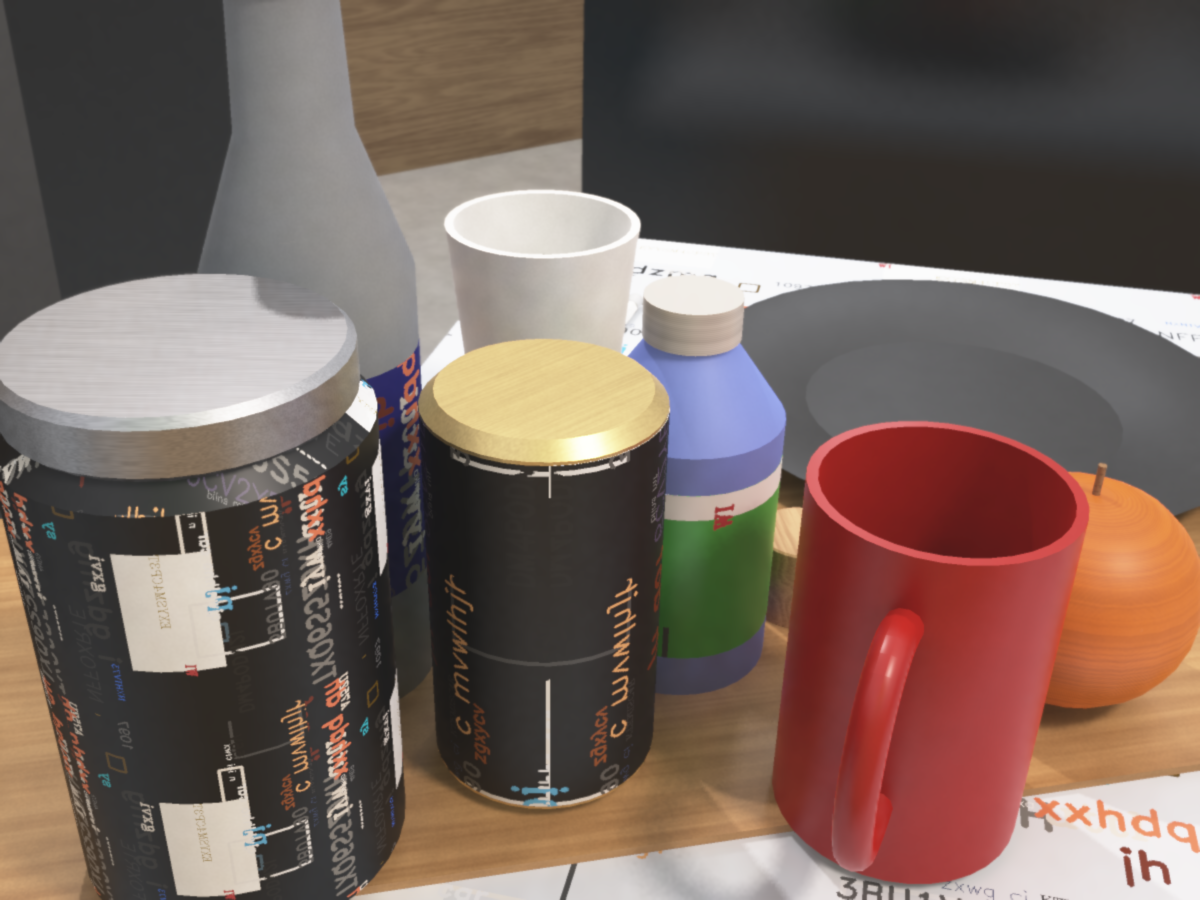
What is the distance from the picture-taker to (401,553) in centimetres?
39.7

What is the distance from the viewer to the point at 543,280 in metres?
0.474

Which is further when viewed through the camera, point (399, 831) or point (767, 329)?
point (767, 329)

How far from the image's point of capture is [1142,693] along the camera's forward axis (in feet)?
1.331

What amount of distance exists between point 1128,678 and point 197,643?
0.877 ft

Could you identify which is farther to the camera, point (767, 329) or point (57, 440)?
point (767, 329)

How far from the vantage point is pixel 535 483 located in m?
0.322

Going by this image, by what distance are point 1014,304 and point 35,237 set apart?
63.2cm

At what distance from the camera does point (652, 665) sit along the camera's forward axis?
0.378 meters

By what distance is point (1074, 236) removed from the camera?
2.977 ft

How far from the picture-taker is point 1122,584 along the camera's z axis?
38.3 cm

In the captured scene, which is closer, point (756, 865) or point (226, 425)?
point (226, 425)

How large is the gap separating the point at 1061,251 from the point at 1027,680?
0.650m

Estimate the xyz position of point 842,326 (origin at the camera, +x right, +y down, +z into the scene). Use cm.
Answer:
(12.1, -6.1, 65.7)

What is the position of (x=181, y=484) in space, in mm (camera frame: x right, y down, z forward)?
(-86, 7, 270)

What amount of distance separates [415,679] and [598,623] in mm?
101

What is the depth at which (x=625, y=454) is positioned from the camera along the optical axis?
32.6 cm
